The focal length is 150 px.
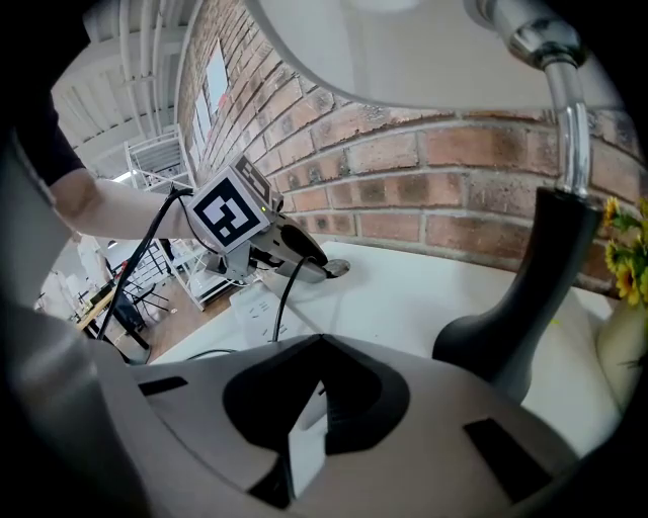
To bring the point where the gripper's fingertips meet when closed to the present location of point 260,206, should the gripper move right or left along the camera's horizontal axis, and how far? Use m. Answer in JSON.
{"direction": "left", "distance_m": 0.051}

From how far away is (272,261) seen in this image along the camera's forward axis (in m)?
0.19

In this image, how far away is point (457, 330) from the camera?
101 millimetres

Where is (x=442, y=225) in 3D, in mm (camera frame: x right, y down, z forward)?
(175, -47, 188)

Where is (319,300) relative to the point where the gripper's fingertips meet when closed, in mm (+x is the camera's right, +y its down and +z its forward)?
(1, 5, 91)

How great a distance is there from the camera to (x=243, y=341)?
0.514ft

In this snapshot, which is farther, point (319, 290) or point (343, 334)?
point (319, 290)

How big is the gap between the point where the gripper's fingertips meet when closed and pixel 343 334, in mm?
54

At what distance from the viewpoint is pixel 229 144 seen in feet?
1.54

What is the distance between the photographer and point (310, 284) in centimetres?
23.4

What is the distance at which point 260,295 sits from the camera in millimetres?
186

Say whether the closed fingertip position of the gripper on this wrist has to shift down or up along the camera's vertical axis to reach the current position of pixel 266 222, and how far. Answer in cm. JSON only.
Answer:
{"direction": "up", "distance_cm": 8.5}

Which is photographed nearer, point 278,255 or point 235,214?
point 235,214

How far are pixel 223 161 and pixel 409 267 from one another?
33.27 inches

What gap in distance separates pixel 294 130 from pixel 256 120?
0.550 feet

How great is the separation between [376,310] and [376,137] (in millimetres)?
242

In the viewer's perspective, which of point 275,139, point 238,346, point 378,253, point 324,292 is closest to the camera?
point 238,346

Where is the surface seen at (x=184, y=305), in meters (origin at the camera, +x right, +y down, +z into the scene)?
(-1.882, 0.650, 1.598)

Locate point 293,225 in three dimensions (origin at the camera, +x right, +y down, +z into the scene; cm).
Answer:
(-4.8, -5.1, 23.6)

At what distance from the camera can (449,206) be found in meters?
0.17

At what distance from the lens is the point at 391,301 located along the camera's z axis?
0.17 metres

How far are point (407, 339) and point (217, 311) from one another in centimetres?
181.1

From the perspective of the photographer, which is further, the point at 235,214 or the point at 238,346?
the point at 238,346

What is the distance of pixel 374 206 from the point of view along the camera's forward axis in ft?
0.83

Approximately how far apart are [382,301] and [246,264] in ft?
0.54

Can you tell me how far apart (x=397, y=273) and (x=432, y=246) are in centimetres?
7.9

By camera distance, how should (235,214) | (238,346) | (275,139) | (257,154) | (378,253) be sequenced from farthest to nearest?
1. (257,154)
2. (275,139)
3. (378,253)
4. (238,346)
5. (235,214)
